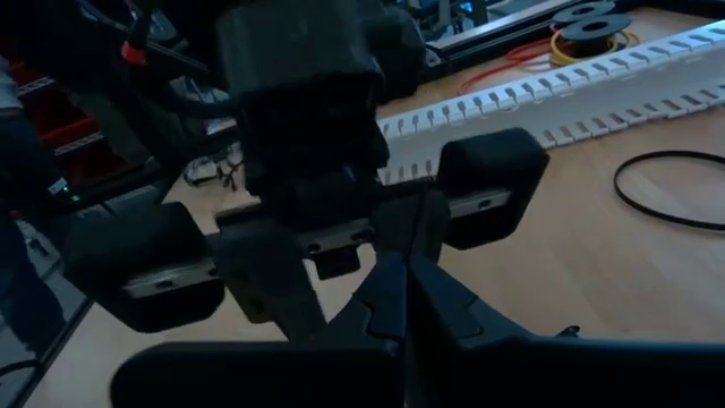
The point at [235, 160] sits 51.1 centimeters from the camera.
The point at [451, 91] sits 48.8 centimeters from the camera.
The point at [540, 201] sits 27.9 centimeters from the camera.
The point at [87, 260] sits 12.0 centimeters from the camera.
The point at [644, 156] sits 27.4 centimeters from the camera.
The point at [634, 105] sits 31.3 centimeters from the camera.
